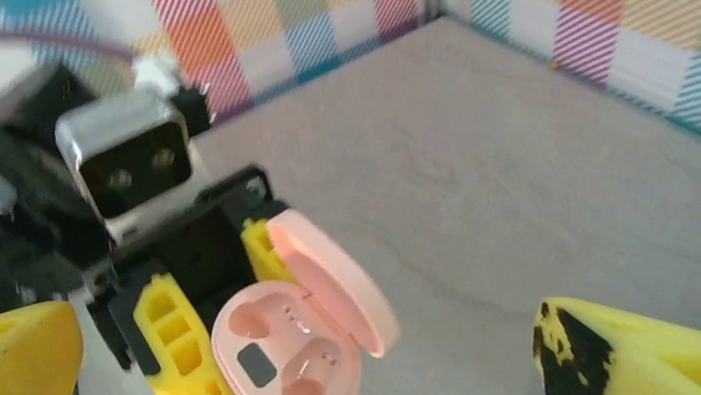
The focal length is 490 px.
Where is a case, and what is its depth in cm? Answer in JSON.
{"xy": [288, 339], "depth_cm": 16.5}
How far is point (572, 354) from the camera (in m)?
0.081
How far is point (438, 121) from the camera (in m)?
0.662
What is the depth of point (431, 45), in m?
0.804
